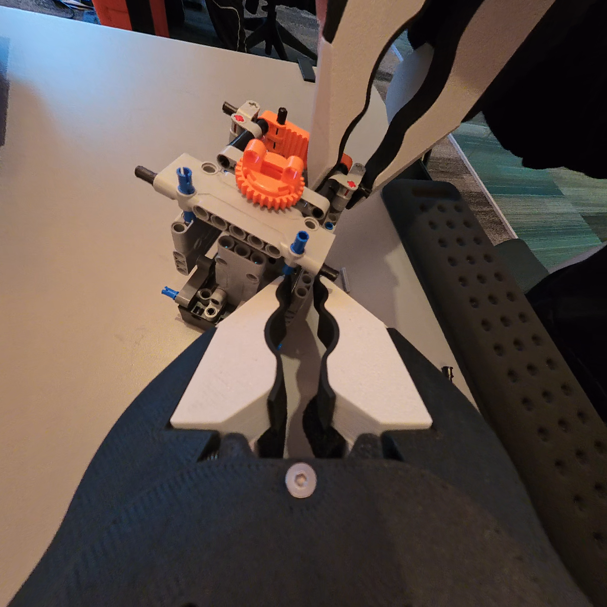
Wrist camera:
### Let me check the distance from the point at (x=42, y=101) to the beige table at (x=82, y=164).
approximately 7.9 cm

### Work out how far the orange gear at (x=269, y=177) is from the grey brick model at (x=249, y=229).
approximately 2.4 cm

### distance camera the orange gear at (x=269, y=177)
approximately 10.4 cm

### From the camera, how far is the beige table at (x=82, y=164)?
approximately 20.3 cm

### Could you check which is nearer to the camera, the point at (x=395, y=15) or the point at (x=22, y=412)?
the point at (x=395, y=15)

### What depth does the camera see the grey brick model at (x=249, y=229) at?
approximately 9.9 cm

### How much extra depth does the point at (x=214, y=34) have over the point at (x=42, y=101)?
approximately 137.8 cm

